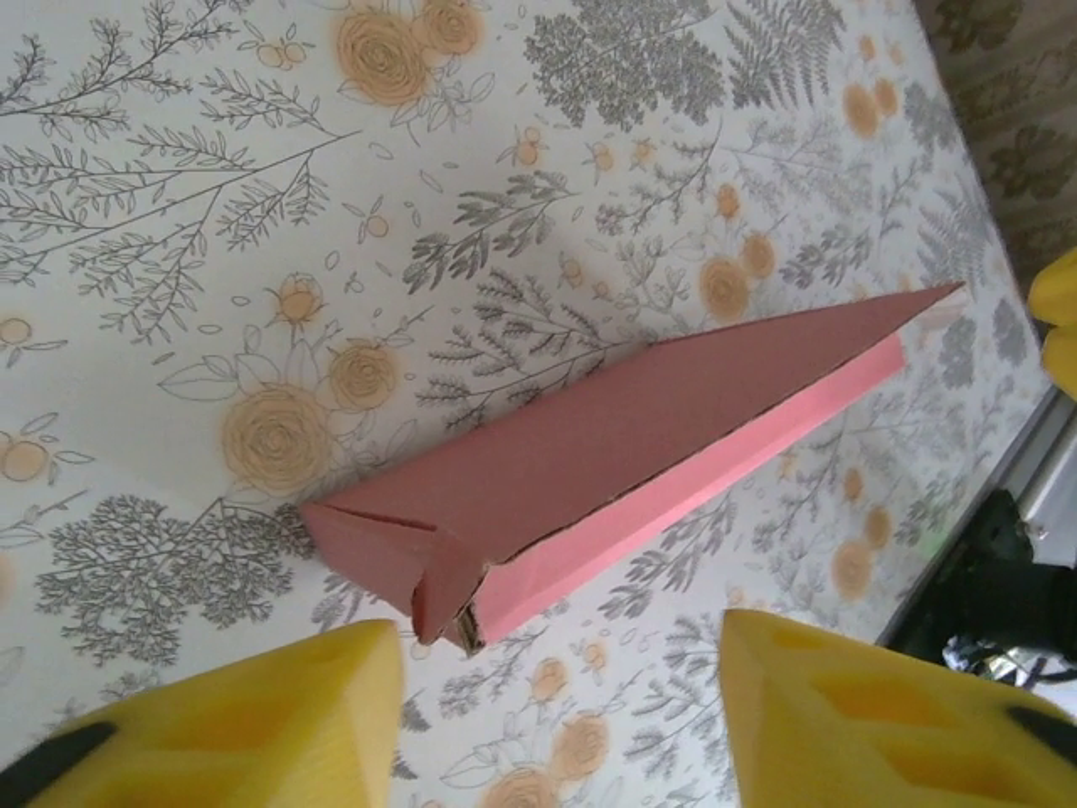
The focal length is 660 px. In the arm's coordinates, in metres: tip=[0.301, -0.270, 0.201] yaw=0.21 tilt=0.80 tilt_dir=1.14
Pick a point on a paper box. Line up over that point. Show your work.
Paper box: pixel (483, 529)
Going straight down, the gripper lands at: (301, 561)
Gap right in the picture ≈ 0.015 m
Gap up in the picture ≈ 0.015 m
Picture right, in the arm's axes = (cos(yaw), sin(yaw)) = (cos(0.21), sin(0.21)) = (0.978, 0.208)
Picture up, in the arm's axes = (-sin(yaw), cos(yaw)) = (-0.208, 0.978)
Move = gap right × picture right + gap up × picture up = 0.015 × (0.978, 0.208) + 0.015 × (-0.208, 0.978) = (0.012, 0.018) m
Goal = tip + move = (0.301, -0.270) + (0.012, 0.018) = (0.313, -0.252) m
Distance to move = √(0.012² + 0.018²) = 0.022 m
Lined up before moving (within 0.02 m)? 0.022 ≥ 0.02, so no
